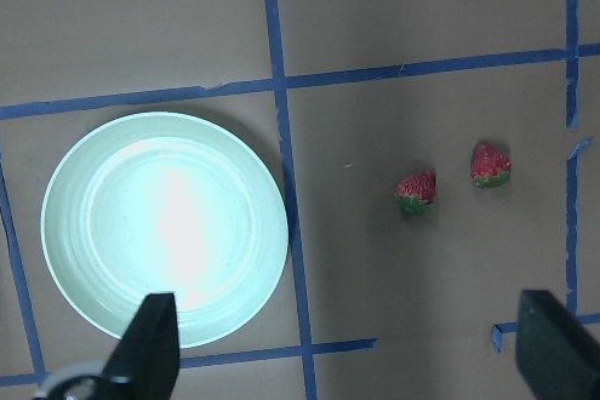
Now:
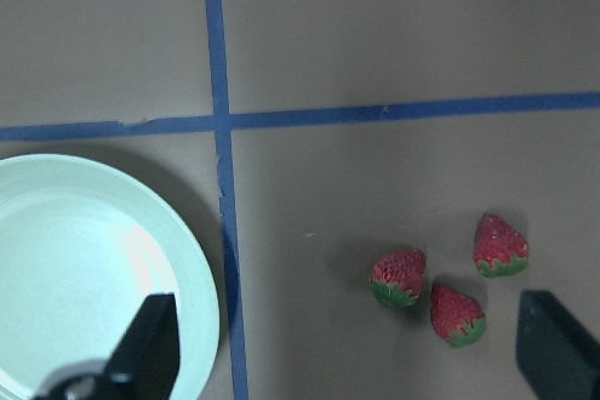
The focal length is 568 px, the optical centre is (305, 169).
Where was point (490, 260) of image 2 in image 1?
[483, 174]
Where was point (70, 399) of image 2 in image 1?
on the gripper
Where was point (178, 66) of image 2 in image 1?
[245, 42]
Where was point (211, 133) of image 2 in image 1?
[271, 93]
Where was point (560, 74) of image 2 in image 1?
[530, 36]
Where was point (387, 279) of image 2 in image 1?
[409, 193]
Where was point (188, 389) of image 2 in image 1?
[263, 288]
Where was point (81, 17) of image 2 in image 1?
[169, 7]
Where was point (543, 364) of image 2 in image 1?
on the gripper
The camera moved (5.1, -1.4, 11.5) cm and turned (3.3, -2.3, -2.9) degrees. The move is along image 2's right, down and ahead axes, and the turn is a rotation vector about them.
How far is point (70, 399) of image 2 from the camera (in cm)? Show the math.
Match in image 1: it moves with the camera, so can't triangulate
Estimated depth ≈ 9.6 cm
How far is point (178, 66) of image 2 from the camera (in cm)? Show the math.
Match in image 1: (245, 42)
Lens distortion: small
Without the rotation = (245, 42) rotated by (-3.3, 2.3, 2.9) degrees = (274, 74)
Parallax in x = 274 - 178 = 96 px
Pixels from centre = 274 - 305 = -31 px
Depth = (focal length · move right - pixels from centre · move ahead) / parallax = (568 · 5.1 - (-31) · 11.5) / 96 = (2896.8 - (-356.5)) / 96 = 3253.3 / 96 = 33.9 cm
